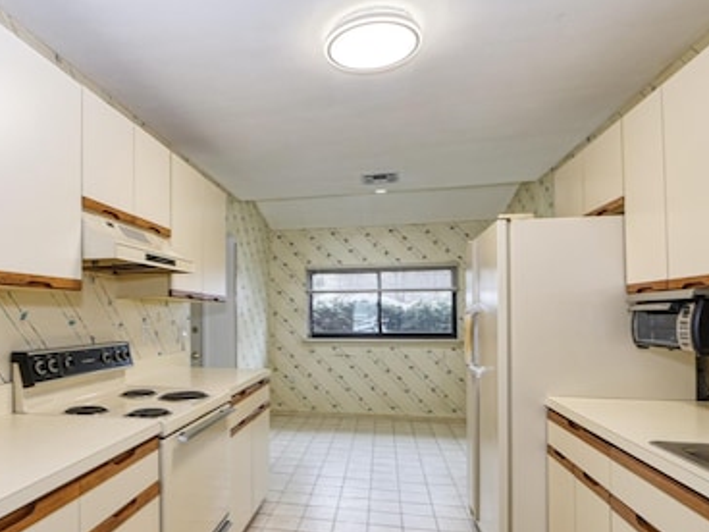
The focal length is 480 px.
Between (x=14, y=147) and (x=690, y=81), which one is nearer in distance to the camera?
(x=14, y=147)

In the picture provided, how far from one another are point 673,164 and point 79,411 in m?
2.31

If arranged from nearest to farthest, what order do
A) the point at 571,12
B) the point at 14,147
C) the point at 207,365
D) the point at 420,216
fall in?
1. the point at 14,147
2. the point at 571,12
3. the point at 207,365
4. the point at 420,216

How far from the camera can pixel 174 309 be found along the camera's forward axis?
3072 millimetres

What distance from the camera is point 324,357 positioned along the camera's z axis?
19.3 feet

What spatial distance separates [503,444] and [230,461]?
4.19 feet

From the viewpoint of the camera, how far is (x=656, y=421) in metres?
1.89

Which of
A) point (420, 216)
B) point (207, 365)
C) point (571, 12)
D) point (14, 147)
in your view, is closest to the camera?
point (14, 147)

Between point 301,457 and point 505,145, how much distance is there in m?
2.89

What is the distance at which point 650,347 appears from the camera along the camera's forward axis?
7.63ft

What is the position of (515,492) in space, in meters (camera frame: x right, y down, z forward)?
(0.69, 1.04, 2.33)

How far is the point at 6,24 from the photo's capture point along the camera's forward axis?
169cm

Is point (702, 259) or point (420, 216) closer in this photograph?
point (702, 259)

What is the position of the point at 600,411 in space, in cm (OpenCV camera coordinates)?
(89, 57, 204)

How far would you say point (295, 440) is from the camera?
4.59m

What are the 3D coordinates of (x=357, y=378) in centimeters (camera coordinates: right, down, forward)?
(-3, 137, 583)

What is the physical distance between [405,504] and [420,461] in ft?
3.22

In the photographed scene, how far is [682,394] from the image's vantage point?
7.60ft

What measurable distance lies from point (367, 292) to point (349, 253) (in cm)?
52

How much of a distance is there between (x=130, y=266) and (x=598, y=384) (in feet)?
6.99

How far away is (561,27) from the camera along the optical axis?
2.22 m

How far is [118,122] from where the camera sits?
1.93 meters

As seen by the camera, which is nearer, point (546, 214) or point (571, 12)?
point (571, 12)
